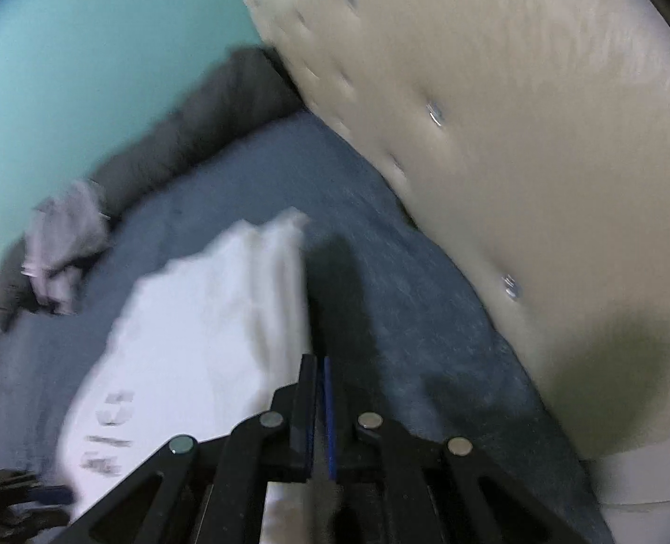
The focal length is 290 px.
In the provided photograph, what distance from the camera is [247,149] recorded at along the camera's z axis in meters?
0.646

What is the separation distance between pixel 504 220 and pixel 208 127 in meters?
0.727

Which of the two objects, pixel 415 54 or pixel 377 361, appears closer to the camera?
pixel 415 54

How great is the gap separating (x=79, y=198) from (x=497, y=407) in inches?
43.97

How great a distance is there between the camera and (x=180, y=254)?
480 millimetres

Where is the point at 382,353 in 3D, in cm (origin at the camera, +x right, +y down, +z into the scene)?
(4.0, 6.7, 22.8)

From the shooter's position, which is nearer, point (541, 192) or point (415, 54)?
point (541, 192)

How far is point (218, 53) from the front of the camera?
2.500 ft

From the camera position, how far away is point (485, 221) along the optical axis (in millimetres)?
185

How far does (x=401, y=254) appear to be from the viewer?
0.926ft

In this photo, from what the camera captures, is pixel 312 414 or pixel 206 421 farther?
pixel 206 421

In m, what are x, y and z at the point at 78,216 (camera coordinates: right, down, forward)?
(-0.796, -0.189, 0.619)

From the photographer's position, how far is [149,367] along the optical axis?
18.2 cm

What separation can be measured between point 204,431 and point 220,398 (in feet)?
0.071

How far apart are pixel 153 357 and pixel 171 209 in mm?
558

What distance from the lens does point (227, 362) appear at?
0.503ft

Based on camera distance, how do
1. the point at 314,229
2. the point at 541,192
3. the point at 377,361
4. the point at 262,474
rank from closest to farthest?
the point at 262,474 < the point at 541,192 < the point at 377,361 < the point at 314,229

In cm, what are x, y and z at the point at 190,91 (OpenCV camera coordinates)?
(-40.1, -52.4, 62.4)

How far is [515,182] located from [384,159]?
235mm

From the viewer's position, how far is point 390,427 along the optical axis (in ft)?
0.242

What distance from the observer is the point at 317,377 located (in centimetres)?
10.4

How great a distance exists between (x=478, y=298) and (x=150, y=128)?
3.146 ft

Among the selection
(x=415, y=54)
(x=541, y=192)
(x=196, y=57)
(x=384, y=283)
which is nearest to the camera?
(x=541, y=192)
